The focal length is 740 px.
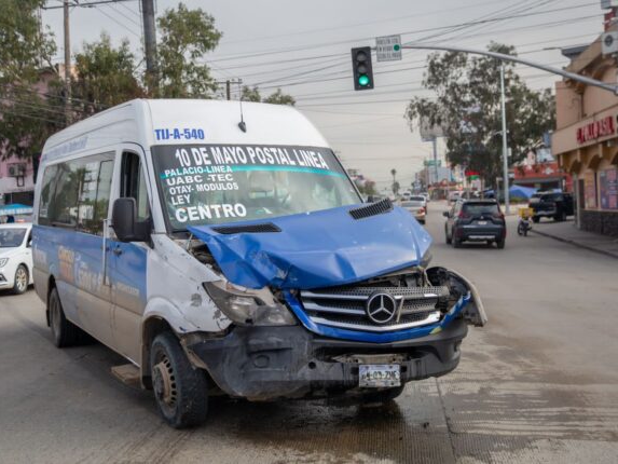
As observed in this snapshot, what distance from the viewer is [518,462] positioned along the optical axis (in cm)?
467

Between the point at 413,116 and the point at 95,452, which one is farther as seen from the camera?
the point at 413,116

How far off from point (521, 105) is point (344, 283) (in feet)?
192

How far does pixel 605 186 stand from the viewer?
100 ft

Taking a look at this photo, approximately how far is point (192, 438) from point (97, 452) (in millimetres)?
654

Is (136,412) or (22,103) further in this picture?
(22,103)

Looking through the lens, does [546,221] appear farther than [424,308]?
Yes

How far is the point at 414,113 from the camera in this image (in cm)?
5792

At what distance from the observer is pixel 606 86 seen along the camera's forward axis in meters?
21.5

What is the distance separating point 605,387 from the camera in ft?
21.4

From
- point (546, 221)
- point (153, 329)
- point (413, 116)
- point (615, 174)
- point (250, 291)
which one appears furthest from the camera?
point (413, 116)

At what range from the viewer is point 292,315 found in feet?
15.7

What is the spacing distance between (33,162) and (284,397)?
35.2 meters

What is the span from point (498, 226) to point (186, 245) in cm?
2096

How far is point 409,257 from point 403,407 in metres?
1.50

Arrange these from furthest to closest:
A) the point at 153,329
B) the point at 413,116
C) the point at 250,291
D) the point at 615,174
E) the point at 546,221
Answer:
the point at 413,116 → the point at 546,221 → the point at 615,174 → the point at 153,329 → the point at 250,291

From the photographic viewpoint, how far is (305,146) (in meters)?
6.70

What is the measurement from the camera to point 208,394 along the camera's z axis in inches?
212

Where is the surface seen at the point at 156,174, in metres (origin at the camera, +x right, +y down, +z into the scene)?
(-1.21, -0.46, 5.86)

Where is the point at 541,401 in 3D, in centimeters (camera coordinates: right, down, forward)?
(191, 140, 609)

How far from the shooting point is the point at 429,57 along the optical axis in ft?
189

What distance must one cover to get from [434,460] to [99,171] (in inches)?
164

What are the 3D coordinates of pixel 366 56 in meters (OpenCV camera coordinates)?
(1.57, -4.82, 20.32)
